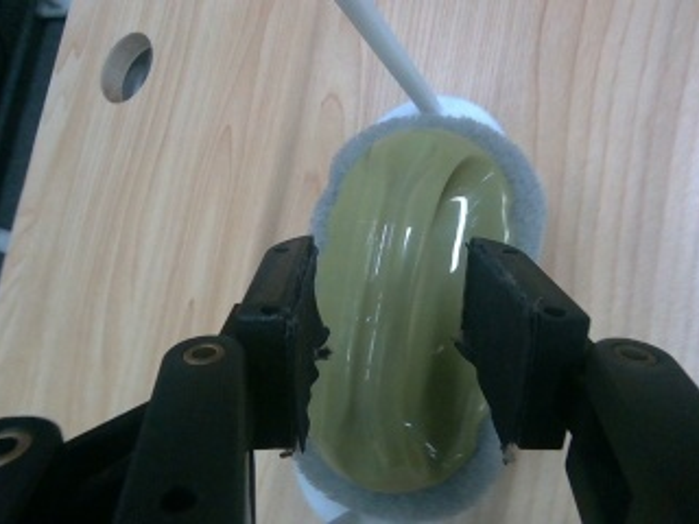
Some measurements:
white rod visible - yes
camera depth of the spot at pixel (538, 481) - 6.7 inches
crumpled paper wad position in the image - not in view
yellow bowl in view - no
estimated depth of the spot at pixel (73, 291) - 12.2 inches
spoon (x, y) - not in view
